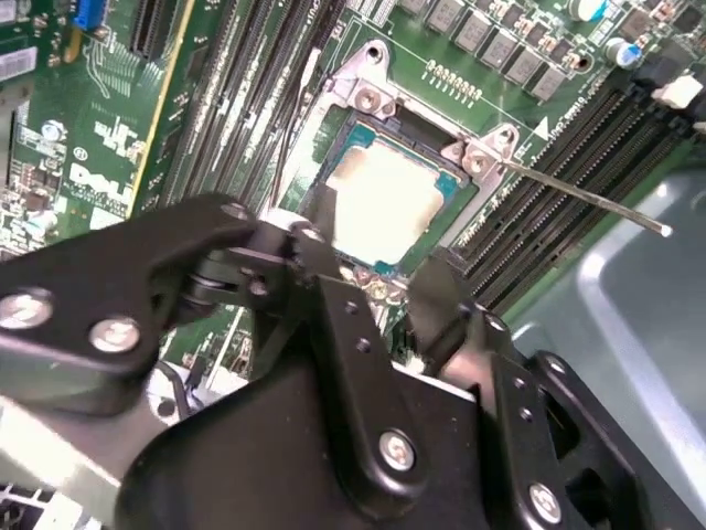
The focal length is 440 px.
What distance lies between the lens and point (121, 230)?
0.080m

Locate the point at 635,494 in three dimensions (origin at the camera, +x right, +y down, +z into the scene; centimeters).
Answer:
(5.4, 4.4, 8.2)

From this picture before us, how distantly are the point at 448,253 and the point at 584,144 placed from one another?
0.065 m

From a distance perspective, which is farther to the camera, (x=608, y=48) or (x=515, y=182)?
(x=515, y=182)

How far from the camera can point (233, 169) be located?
0.169 m

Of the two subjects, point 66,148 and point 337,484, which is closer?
point 337,484

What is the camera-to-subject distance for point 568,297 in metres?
0.188

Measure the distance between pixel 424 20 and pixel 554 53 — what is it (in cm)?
4.4

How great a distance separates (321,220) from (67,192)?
125 millimetres

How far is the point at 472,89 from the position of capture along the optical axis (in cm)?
15.0

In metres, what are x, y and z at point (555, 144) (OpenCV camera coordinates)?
(0.075, -0.044, 0.160)

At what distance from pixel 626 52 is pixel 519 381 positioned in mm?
111

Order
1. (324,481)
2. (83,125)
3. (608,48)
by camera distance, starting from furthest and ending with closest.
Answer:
(83,125)
(608,48)
(324,481)

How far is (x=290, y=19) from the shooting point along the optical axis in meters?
0.139

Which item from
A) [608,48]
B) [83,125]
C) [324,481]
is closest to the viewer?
[324,481]

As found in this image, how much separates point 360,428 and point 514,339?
0.540ft

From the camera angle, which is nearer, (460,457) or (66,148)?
(460,457)

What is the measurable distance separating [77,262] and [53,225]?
149mm

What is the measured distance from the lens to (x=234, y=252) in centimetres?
9.7

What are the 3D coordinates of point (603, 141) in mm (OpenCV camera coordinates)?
(90, -43, 155)

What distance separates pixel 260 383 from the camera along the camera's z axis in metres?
0.071

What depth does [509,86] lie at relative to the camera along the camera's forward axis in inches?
5.85

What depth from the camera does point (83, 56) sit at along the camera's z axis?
0.149 meters
